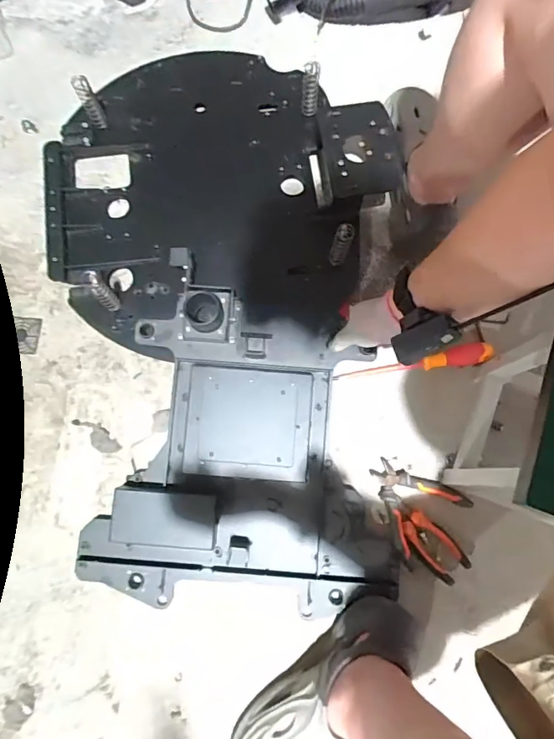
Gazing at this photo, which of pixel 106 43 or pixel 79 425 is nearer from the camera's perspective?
pixel 79 425

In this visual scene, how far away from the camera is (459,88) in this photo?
481 millimetres

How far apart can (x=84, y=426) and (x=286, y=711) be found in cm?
47.7

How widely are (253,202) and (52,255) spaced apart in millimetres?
334

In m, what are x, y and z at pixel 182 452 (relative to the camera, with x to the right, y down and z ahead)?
(-0.138, 0.121, 0.696)

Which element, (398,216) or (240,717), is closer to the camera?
(240,717)

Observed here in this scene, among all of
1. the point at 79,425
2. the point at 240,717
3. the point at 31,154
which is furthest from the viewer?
the point at 31,154

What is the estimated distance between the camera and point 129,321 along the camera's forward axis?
2.432 ft

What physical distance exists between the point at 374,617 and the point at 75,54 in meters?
1.058

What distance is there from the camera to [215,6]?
89.8 centimetres

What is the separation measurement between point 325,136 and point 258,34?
1.027 ft

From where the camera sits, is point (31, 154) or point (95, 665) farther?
point (31, 154)

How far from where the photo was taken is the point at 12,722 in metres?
0.639

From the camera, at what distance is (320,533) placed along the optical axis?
0.685m

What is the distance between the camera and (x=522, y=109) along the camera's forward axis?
45.1 cm

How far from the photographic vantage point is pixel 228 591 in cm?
67.5

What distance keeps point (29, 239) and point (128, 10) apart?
1.590 feet

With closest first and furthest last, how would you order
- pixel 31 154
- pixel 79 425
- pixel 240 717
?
pixel 240 717 < pixel 79 425 < pixel 31 154

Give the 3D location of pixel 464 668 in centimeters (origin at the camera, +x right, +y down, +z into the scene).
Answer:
(26.0, 41.3, 65.7)

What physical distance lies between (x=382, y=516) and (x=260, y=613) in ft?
0.738

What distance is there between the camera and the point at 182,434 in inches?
27.69

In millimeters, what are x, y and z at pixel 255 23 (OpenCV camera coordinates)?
(-40, -643, 882)

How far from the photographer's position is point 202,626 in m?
0.668
